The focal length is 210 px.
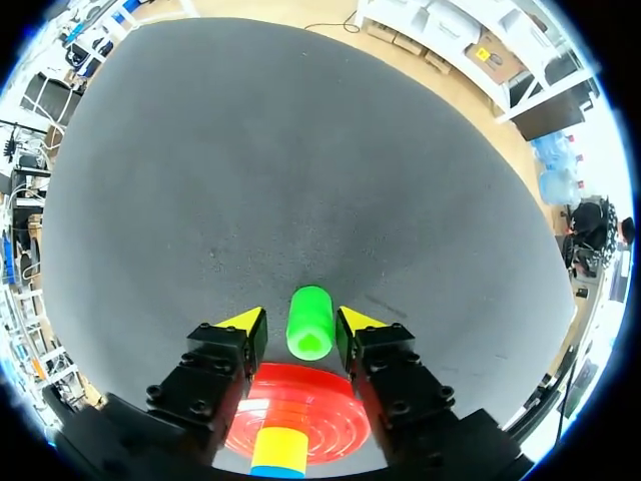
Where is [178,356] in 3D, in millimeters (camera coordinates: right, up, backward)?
(-122, -116, -147)

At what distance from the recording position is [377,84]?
13.4 centimetres

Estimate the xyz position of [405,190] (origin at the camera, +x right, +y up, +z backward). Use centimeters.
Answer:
(6.9, 3.0, -13.8)

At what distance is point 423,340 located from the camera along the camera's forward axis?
0.143 m

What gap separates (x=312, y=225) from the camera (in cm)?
14.0

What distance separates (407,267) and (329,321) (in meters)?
0.076

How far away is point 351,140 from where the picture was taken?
13.7 centimetres

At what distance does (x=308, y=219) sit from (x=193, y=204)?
0.086 m

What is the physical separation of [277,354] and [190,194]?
13.9 cm

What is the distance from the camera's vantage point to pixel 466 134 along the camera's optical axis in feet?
0.440

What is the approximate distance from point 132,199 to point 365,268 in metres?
0.205

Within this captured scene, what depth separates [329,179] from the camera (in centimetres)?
13.9

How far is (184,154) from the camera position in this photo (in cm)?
13.9

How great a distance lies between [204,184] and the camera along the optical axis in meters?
0.140

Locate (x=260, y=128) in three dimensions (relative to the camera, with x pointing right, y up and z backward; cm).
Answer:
(-3.4, 7.6, -13.7)

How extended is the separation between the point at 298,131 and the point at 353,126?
39 mm

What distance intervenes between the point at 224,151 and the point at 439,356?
9.91 inches

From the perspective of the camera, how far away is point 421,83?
13.2 cm
